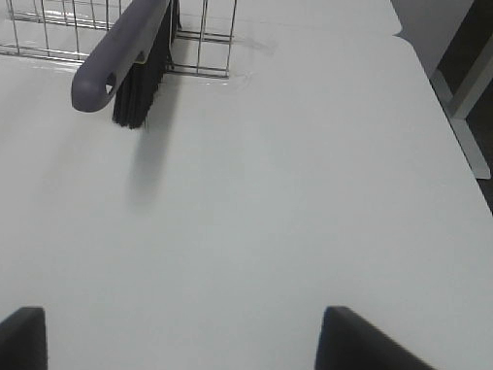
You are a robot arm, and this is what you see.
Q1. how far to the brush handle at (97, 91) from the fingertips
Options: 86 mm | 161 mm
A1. 161 mm

